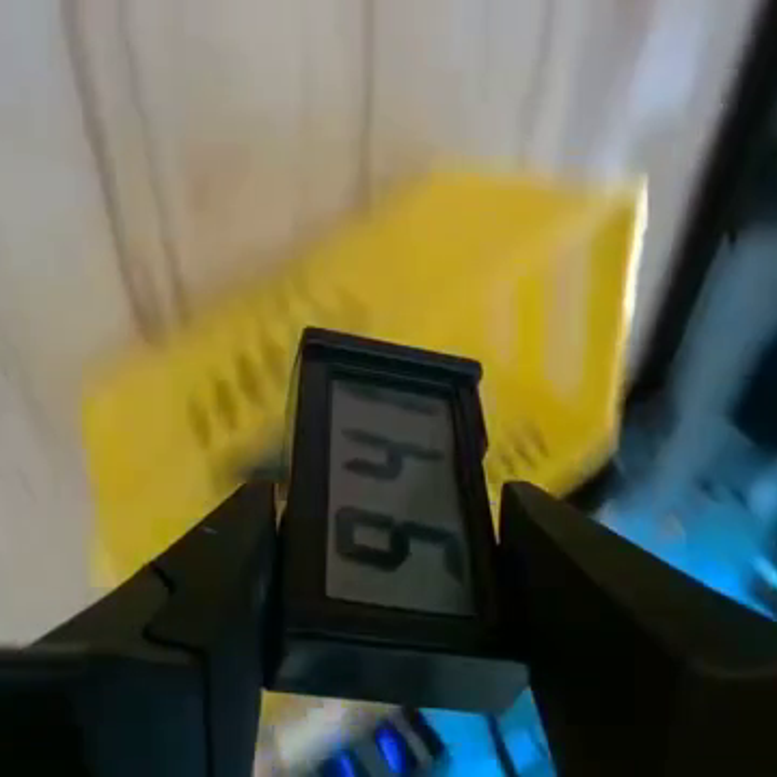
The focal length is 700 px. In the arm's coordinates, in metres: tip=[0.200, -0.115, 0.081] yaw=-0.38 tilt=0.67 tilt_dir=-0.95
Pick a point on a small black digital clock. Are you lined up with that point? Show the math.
Small black digital clock: at (393, 637)
Where the gripper would land if lowered straight down: (392, 508)
Error right in the picture ≈ -0.015 m
Error up in the picture ≈ 0.006 m (measured parallel to the ground, though from here the point appears below the landing spot)
Picture right, in the arm's axes = (cos(yaw), sin(yaw)) = (cos(-0.38), sin(-0.38)) = (0.929, -0.371)
Picture up, in the arm's axes = (-sin(yaw), cos(yaw)) = (0.371, 0.929)
Move = error right · picture right + error up · picture up = -0.015 · (0.929, -0.371) + 0.006 · (0.371, 0.929) = (-0.012, 0.011) m
Target = tip + move = (0.200, -0.115) + (-0.012, 0.011) = (0.188, -0.104) m
Length of the move = √((-0.012)² + 0.011²) = 0.016 m
Lined up (within 0.02 m)? 0.016 < 0.02, so yes
